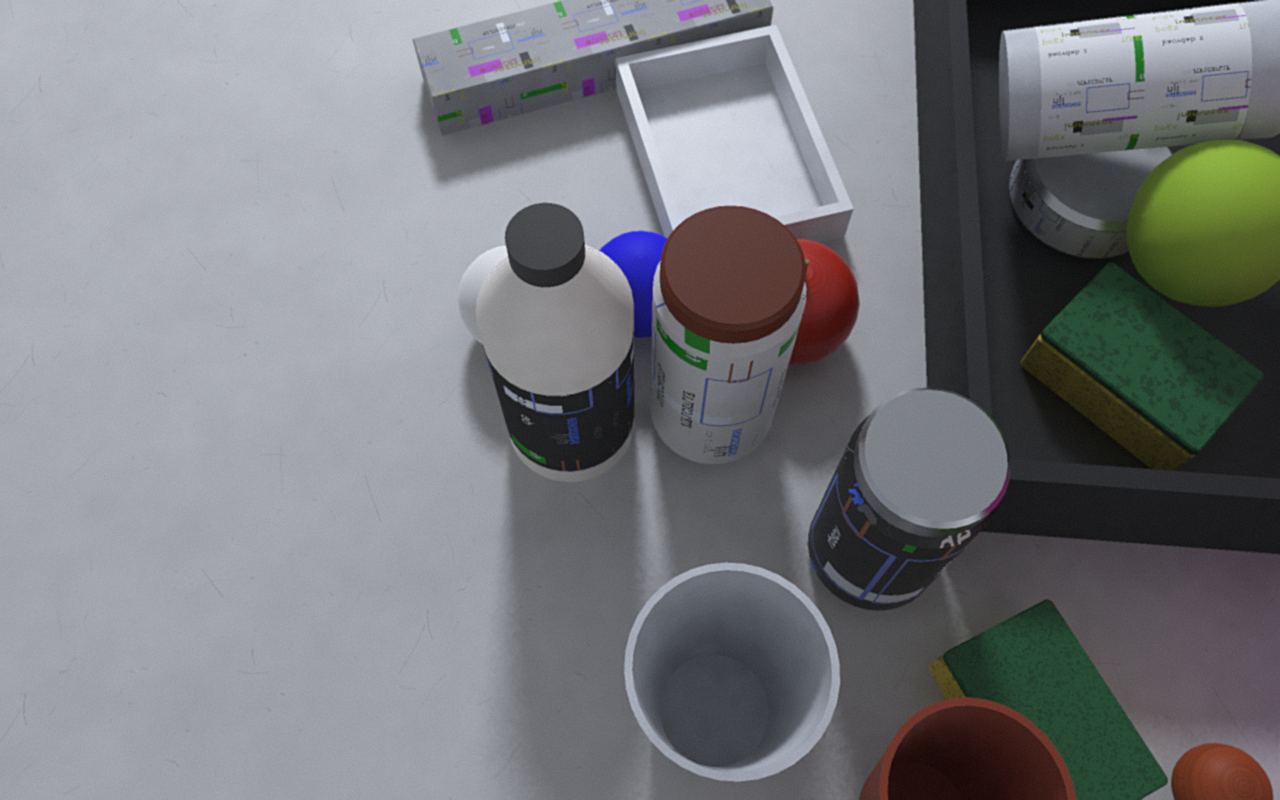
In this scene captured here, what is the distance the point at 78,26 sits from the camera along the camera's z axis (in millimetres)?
680

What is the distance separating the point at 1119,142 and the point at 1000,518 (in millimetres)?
200

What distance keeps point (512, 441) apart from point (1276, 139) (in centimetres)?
48.9

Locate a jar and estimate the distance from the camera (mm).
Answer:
(907,497), 412 mm

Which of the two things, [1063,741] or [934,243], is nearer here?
[1063,741]

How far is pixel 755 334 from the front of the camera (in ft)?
1.410

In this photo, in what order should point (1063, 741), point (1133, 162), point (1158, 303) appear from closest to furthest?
point (1063, 741)
point (1158, 303)
point (1133, 162)

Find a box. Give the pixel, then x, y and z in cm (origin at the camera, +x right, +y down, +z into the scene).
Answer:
(560, 52), at (-4.7, -20.4, 62.7)

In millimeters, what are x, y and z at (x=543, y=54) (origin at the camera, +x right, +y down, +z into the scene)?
(-56, -202, 626)

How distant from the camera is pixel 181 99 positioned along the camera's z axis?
656 millimetres

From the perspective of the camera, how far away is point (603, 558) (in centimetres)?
53.6

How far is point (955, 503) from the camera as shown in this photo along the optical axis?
411mm

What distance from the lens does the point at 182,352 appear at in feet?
1.917

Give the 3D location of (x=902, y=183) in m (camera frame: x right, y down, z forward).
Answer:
(0.155, -0.128, 0.631)

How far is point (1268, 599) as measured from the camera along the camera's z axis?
0.528 m

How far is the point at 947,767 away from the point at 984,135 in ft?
1.207

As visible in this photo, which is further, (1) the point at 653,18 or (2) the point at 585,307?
(1) the point at 653,18

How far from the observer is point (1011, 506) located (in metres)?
0.506

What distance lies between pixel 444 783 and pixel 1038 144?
1.403ft
